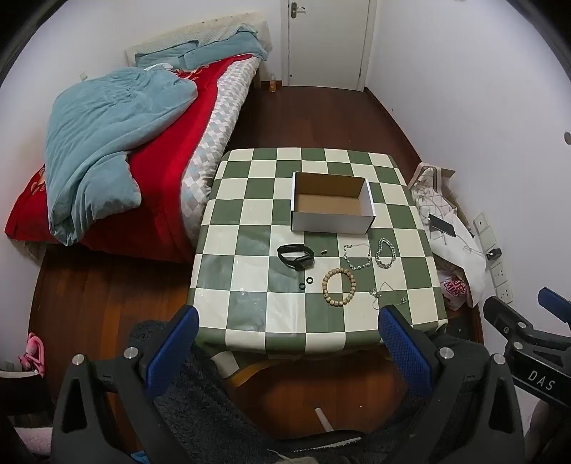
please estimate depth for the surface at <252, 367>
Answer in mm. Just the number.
439
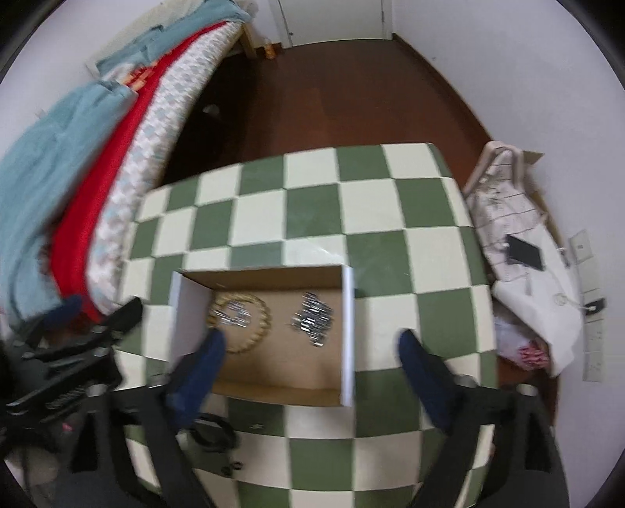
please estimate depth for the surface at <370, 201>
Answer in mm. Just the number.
294
